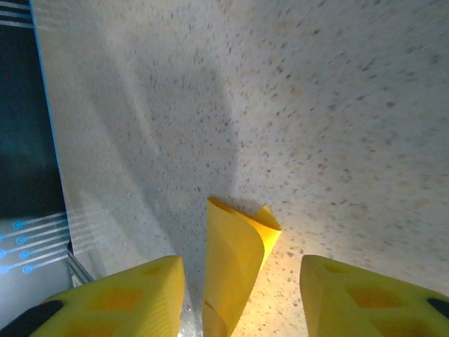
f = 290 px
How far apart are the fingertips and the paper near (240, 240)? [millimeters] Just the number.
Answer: 116
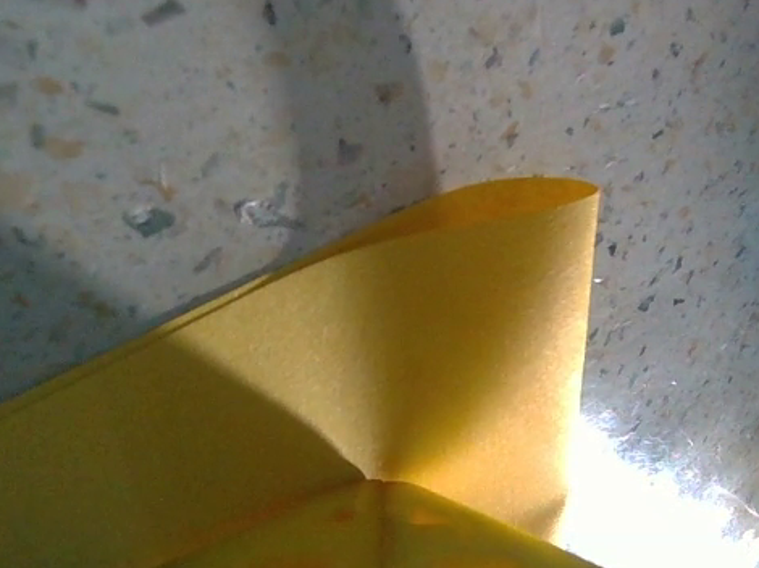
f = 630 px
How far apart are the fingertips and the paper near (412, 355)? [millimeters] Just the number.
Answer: 28
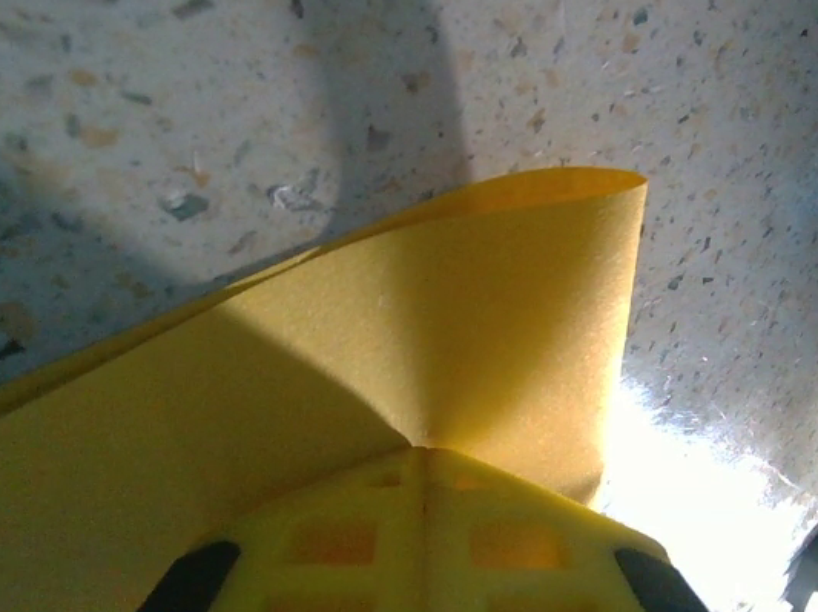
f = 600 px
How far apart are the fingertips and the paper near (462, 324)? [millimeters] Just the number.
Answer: 29
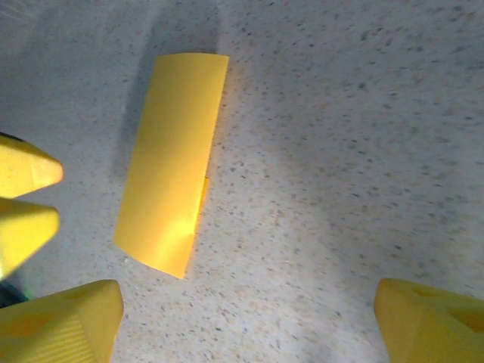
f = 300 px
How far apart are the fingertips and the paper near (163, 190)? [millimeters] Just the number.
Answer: 184
